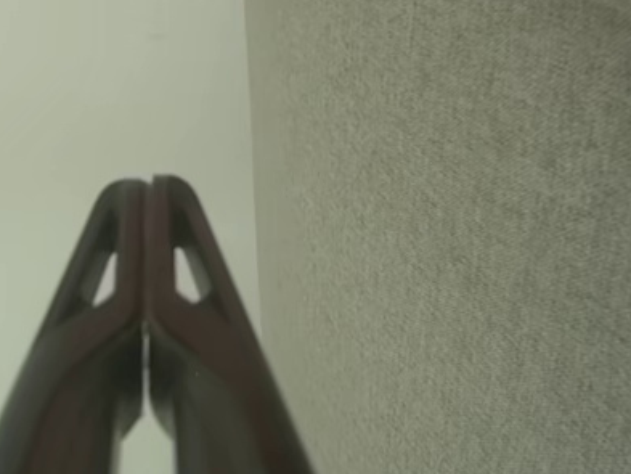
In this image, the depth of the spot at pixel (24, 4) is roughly 49.3 centimetres.
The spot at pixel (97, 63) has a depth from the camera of 52.7 centimetres.
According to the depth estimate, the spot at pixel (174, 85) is 55.5 centimetres from the camera.
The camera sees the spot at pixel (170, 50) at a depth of 54.1 centimetres.
